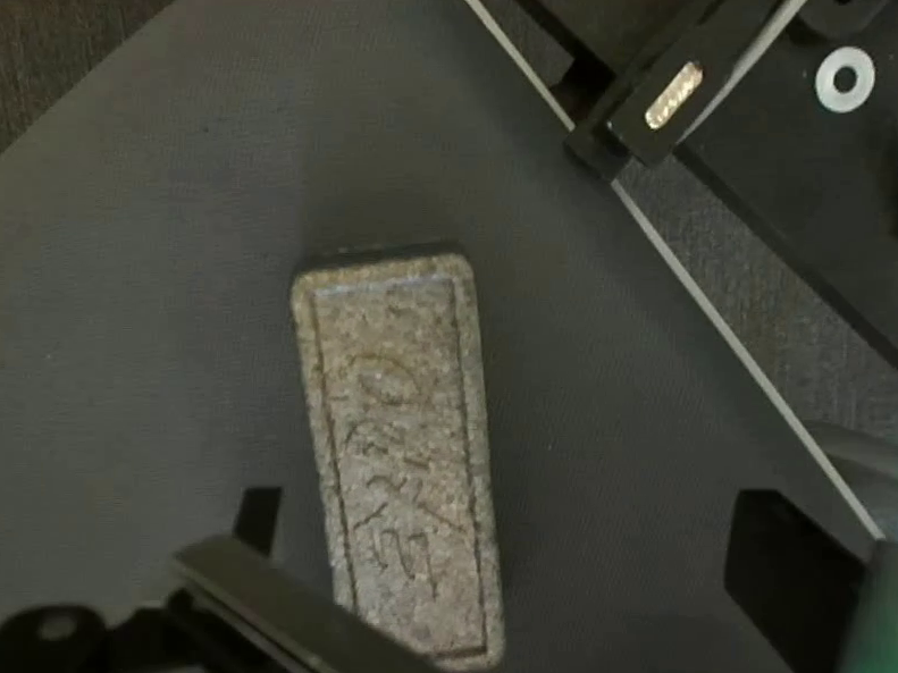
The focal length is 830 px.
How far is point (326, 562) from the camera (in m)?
0.287
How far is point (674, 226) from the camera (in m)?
0.274
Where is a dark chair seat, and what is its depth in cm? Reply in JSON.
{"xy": [111, 329], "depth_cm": 26.6}
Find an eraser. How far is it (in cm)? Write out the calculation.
Location: (401, 453)
Edge pixels: (319, 477), (489, 458)
Size in pixels = √((489 − 319)² + (477 − 458)²) = 171 px
Real size ≈ 5.3 cm
Depth = focal length × real size ÷ size in pixels = 830 × 5.3 ÷ 171 = 25.7 cm
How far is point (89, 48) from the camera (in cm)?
97.2
